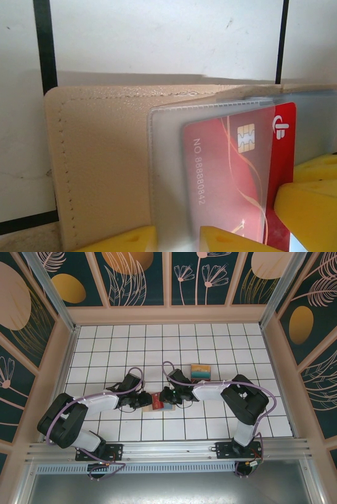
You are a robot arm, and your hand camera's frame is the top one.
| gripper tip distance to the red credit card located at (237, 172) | 3.5 centimeters |
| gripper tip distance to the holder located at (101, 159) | 4.3 centimeters |
